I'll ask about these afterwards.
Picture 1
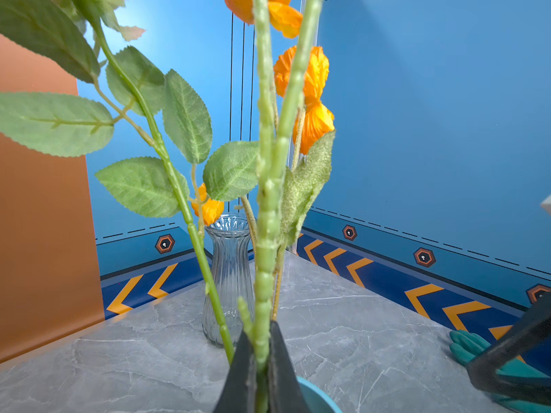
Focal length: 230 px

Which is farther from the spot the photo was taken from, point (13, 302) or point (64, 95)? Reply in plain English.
Between point (13, 302) and point (64, 95), the object deeper in the scene is point (13, 302).
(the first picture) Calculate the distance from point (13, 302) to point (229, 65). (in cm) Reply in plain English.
Between point (13, 302) and point (229, 65), the distance is 62.0 centimeters.
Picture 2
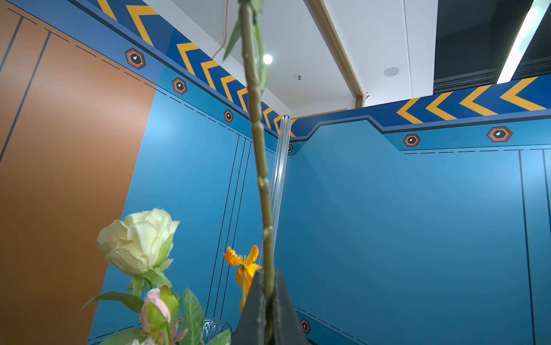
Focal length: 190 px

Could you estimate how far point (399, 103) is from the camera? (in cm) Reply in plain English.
As far as I can tell, point (399, 103) is 70.9 centimeters from the camera.
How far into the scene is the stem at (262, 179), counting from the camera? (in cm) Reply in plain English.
The distance between the lens and the stem at (262, 179) is 7.3 centimeters.
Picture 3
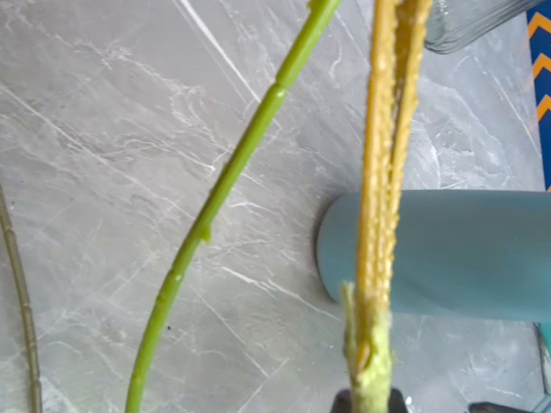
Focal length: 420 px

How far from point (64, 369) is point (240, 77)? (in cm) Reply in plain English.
distance from point (240, 77) to point (64, 369) is roughly 20.6 centimeters
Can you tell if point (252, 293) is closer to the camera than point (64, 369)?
nope
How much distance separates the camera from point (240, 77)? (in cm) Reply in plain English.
From where the picture was taken, point (240, 77) is about 33.3 centimeters away.
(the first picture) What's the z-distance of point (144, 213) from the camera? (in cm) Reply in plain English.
Point (144, 213) appears at a camera distance of 13.2 centimeters.
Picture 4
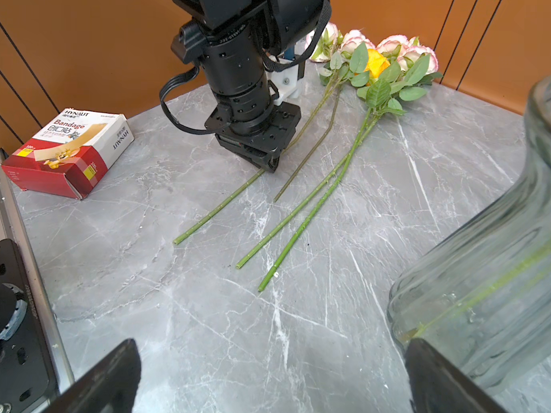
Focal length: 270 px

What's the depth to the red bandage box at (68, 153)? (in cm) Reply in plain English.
Along the camera's viewing axis, the red bandage box at (68, 153) is 36.6 centimeters out.
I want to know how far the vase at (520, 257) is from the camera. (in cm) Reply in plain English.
The z-distance from the camera to the vase at (520, 257) is 13.9 centimeters.
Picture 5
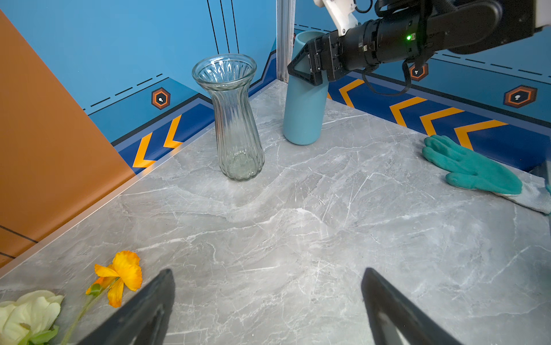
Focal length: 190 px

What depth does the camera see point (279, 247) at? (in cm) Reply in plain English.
Measured from the camera, point (279, 247) is 34.0 centimeters away.
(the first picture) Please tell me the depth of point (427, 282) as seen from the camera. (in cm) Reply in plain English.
Point (427, 282) lies at roughly 61.6 centimeters from the camera.
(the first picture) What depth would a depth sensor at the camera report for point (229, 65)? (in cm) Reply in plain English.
Looking through the camera, point (229, 65) is about 57.2 centimeters away.
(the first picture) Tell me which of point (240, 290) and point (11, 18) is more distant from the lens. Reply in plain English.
Ranking point (240, 290) and point (11, 18) by depth, the farther comes out as point (240, 290).
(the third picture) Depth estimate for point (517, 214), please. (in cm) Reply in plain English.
Point (517, 214) lies at roughly 23.0 centimeters from the camera.
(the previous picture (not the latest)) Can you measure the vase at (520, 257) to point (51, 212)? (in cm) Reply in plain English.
Taking depth into account, the vase at (520, 257) and point (51, 212) are 48.1 centimeters apart.
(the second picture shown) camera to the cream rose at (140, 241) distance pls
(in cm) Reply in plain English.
The cream rose at (140, 241) appears at a camera distance of 18.5 centimeters.
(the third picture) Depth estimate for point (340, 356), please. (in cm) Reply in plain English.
As far as I can tell, point (340, 356) is 37.6 centimeters from the camera.
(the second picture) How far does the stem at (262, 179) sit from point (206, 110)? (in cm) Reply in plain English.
The distance of point (206, 110) from the stem at (262, 179) is about 65.5 centimeters.
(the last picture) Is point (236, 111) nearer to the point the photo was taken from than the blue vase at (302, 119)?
yep
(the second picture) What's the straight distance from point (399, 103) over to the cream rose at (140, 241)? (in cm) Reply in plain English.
The 3D distance between point (399, 103) and the cream rose at (140, 241) comes to 85.4 centimeters.
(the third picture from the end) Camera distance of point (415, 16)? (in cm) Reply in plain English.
In camera coordinates, point (415, 16) has a depth of 6.4 centimeters.
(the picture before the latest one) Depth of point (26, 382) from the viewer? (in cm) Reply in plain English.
Point (26, 382) is at a depth of 23.7 centimeters.
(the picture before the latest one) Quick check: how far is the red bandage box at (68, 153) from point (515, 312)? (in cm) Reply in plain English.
The real-world distance between the red bandage box at (68, 153) and point (515, 312) is approximately 48.7 centimeters.
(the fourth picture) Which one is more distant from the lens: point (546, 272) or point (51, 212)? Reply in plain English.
Between point (546, 272) and point (51, 212), the greater distance from the camera belongs to point (51, 212).
